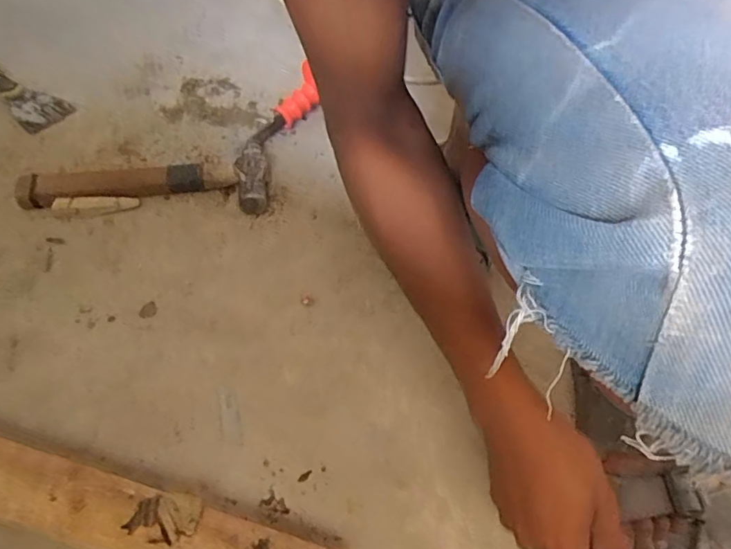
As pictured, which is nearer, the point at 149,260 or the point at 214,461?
the point at 214,461

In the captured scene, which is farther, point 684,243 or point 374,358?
point 374,358

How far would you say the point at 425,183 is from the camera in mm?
365

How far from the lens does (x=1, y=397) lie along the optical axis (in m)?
0.488

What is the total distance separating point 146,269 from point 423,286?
1.208ft

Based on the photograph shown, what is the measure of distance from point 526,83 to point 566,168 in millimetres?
51

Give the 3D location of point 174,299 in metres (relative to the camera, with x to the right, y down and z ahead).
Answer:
(-0.211, 0.029, 0.569)

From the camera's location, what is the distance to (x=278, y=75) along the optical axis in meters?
0.819

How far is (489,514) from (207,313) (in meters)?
0.349

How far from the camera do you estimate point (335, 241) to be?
631 mm

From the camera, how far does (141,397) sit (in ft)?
1.636

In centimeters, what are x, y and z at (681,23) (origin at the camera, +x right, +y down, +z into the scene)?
(10.5, -8.3, 17.3)

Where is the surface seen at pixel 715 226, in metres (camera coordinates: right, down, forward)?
(0.093, -0.012, 0.136)

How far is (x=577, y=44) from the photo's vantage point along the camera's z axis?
0.630 ft

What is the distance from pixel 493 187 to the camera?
0.203 m

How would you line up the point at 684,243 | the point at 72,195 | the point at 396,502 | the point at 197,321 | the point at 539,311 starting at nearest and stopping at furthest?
the point at 684,243, the point at 539,311, the point at 396,502, the point at 197,321, the point at 72,195

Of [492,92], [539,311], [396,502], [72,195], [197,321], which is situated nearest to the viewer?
[539,311]

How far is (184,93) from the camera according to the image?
799 millimetres

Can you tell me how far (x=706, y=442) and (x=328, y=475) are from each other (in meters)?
0.368

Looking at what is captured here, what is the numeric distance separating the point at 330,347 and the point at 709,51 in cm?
43.4

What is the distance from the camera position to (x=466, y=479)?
18.16 inches

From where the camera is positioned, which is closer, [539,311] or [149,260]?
[539,311]

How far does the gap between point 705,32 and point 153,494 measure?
0.447m
